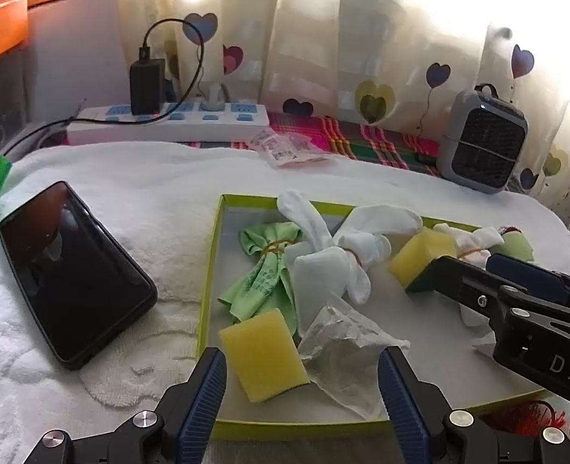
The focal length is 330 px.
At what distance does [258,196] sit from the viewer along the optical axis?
0.735 feet

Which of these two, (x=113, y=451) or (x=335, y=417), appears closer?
(x=113, y=451)

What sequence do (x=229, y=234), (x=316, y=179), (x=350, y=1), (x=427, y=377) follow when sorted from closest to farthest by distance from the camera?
1. (x=427, y=377)
2. (x=229, y=234)
3. (x=316, y=179)
4. (x=350, y=1)

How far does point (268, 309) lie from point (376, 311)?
0.076 meters

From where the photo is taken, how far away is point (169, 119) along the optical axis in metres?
0.362

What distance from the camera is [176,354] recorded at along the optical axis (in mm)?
167

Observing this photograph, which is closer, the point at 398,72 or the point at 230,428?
the point at 230,428

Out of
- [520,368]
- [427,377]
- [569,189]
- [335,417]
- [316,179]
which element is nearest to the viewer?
[520,368]

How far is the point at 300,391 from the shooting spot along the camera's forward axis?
15.7cm

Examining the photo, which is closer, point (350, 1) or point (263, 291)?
point (263, 291)

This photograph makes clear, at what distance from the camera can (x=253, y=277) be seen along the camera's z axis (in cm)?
19.6

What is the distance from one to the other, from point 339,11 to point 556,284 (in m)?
0.416

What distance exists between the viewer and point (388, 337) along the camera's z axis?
0.571 ft

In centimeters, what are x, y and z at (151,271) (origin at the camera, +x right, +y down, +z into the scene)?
(-8.7, 2.4, 20.2)

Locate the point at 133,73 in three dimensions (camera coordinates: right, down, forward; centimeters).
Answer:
(-17.6, -18.8, 32.6)

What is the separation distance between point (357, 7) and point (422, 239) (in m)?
0.363

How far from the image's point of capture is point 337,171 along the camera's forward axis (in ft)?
1.126

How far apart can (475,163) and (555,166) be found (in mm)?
352

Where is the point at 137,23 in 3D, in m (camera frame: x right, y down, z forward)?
(-0.195, -0.279, 0.342)

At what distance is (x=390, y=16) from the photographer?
1.251ft

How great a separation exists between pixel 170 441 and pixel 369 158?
40.2 centimetres

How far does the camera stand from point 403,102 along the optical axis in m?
0.467

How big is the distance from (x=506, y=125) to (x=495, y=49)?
0.599 feet
